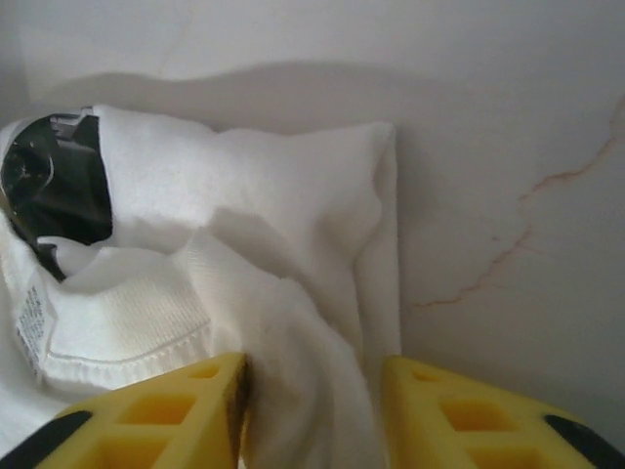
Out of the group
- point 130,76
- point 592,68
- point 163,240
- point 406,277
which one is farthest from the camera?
point 130,76

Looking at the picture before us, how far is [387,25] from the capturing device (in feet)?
0.278

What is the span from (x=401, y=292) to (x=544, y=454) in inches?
1.68

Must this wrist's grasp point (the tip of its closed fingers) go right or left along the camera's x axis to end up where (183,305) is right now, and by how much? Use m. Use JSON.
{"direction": "left", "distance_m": 0.035}

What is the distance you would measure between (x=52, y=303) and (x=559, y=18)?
0.149 metres

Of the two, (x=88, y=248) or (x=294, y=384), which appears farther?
(x=88, y=248)

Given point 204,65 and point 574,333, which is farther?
point 204,65

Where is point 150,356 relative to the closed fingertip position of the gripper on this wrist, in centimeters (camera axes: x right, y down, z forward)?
(-4.4, -0.1, 0.9)

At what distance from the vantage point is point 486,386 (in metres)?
0.073

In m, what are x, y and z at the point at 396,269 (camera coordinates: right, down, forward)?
(0.020, 0.008, 0.090)

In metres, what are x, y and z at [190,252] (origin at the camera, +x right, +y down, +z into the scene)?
(-0.030, 0.004, 0.095)

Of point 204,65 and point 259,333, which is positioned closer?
point 259,333

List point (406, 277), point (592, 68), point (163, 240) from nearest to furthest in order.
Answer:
point (592, 68) < point (406, 277) < point (163, 240)

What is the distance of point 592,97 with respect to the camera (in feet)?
0.216

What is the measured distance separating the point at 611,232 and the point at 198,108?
114 mm

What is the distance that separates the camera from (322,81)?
9.7 centimetres

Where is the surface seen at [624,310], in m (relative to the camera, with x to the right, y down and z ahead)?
(0.056, 0.013, 0.067)

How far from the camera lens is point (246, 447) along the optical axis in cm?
8.7

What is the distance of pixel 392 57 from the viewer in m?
0.085

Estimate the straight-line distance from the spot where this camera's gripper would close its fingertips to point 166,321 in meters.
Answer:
0.042

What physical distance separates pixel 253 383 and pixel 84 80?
153 millimetres

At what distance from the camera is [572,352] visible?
7.3cm

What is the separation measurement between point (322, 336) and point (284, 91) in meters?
0.065

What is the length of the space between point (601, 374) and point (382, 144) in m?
0.062

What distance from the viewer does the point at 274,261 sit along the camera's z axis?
3.60 inches

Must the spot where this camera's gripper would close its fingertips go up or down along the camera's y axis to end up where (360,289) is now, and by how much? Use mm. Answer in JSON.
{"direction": "up", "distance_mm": 21}

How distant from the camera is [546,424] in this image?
6.1 cm
